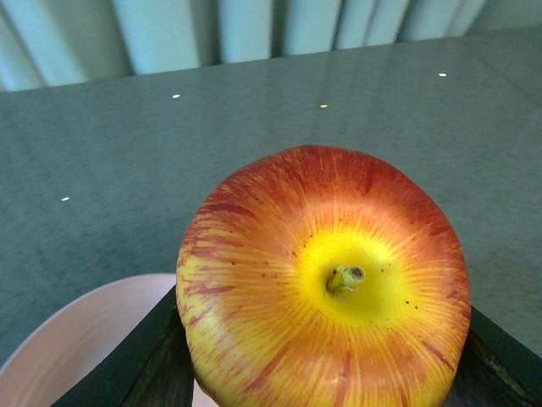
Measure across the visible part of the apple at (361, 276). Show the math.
Actual size ≈ 6.3 cm
Opposite edges: (177, 276), (467, 276)
Size in pixels = 467 − 177 = 290 px
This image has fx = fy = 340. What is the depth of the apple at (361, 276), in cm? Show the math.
Distance from the camera = focal length × actual size ÷ size in pixels = 340 × 6.3 ÷ 290 = 7.4 cm
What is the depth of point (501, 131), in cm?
45.4
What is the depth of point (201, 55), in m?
0.484
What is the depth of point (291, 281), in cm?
6.9
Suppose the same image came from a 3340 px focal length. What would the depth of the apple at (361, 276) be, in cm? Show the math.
Distance from the camera = focal length × actual size ÷ size in pixels = 3340 × 6.3 ÷ 290 = 72.6 cm
